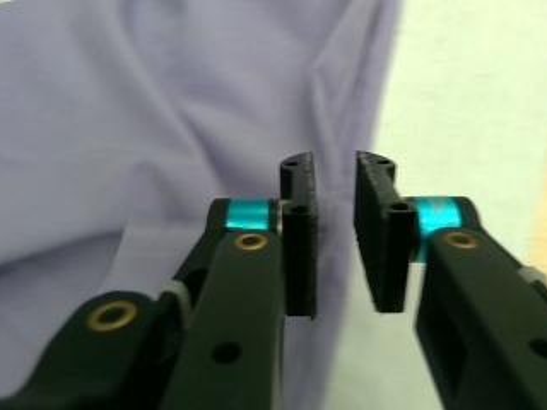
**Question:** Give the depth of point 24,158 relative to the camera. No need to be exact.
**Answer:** 16 centimetres

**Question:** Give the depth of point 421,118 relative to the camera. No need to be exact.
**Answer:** 17 centimetres

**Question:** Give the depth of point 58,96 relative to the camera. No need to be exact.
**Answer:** 18 centimetres

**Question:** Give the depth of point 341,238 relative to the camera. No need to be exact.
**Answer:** 14 centimetres

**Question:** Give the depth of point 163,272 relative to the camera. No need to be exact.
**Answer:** 13 centimetres

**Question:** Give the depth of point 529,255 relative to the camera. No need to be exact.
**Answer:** 14 centimetres

